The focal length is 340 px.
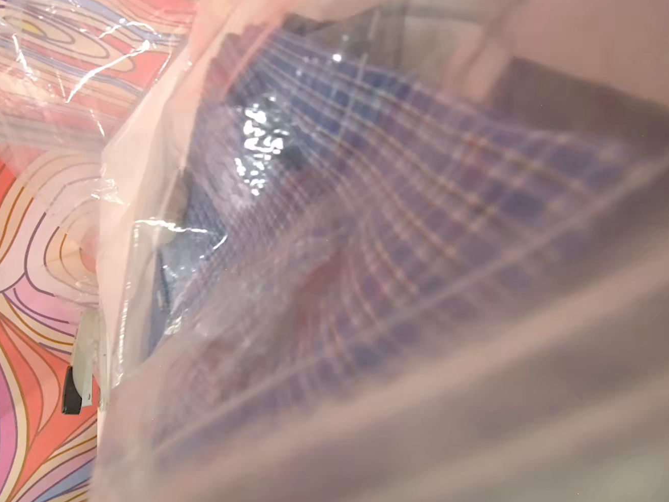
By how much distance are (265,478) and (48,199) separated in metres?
0.626

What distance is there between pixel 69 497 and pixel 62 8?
699 millimetres

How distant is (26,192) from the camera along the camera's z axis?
0.489m

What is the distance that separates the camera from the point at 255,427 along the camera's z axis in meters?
0.144

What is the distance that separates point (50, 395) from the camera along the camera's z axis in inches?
19.91

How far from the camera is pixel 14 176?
0.476 m

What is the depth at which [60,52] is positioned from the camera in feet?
1.068

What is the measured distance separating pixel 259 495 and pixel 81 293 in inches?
23.92

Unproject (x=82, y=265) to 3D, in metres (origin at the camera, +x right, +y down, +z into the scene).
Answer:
(-0.471, 0.026, 0.558)

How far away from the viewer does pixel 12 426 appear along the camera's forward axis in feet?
1.521

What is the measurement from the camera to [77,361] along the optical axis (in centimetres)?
45.9

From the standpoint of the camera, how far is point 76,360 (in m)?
0.459

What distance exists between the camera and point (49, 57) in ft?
1.088

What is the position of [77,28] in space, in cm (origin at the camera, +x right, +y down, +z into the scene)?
(-26.2, -21.3, 29.6)

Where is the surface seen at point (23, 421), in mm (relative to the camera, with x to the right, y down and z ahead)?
(-508, 264, 474)
